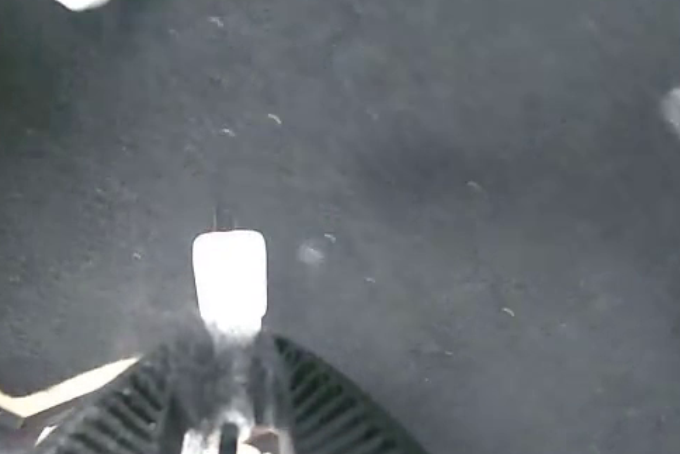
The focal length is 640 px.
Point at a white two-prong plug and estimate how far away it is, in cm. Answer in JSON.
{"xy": [228, 280], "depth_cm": 12.6}
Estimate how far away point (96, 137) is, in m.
0.19
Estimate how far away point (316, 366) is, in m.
0.12
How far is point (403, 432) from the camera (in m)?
0.10
